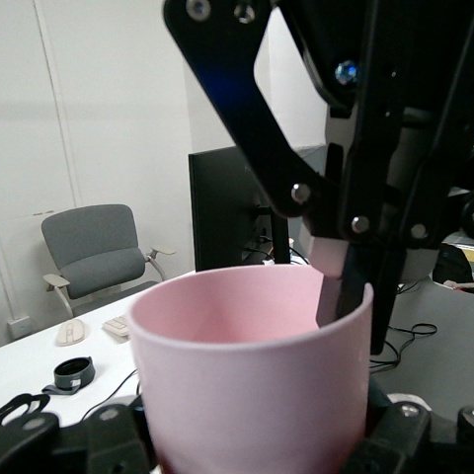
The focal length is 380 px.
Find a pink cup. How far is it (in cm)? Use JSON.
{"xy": [253, 390], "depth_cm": 8.4}
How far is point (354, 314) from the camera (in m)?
0.096
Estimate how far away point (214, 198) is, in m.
0.736
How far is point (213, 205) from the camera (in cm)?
73.4
